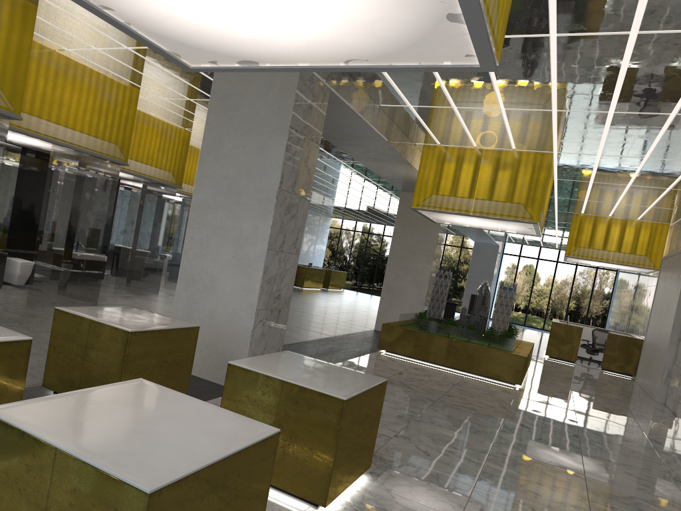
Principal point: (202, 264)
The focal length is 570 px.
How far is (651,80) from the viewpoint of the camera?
854cm

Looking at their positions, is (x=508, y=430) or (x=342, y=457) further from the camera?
(x=508, y=430)

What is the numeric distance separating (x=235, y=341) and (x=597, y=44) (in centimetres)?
664

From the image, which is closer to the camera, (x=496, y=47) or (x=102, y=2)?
(x=496, y=47)

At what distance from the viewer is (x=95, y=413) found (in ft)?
12.0

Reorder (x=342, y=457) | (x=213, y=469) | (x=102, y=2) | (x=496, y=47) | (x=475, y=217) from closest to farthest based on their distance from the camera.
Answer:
(x=213, y=469)
(x=496, y=47)
(x=102, y=2)
(x=342, y=457)
(x=475, y=217)

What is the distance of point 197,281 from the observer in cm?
984

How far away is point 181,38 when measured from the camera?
524cm

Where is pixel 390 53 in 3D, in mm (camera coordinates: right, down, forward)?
(1553, -1731, 4668)

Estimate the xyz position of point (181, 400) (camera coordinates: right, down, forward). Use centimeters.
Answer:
(-16, 103, 428)

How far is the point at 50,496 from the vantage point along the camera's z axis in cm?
307

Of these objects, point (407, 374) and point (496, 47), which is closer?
point (496, 47)

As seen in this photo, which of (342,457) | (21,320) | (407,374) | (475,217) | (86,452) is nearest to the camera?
(86,452)

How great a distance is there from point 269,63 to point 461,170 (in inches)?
446

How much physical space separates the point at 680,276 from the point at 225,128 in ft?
50.9

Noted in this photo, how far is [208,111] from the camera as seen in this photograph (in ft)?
32.4

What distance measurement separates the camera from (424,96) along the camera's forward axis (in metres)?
11.3

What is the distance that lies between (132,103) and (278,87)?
6694mm

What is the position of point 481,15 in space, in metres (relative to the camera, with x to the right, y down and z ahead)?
(1.81, -1.61, 3.68)

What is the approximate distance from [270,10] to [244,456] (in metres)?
3.19

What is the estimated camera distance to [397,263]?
2146 centimetres

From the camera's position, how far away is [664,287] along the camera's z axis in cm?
1880

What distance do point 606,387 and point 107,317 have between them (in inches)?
684
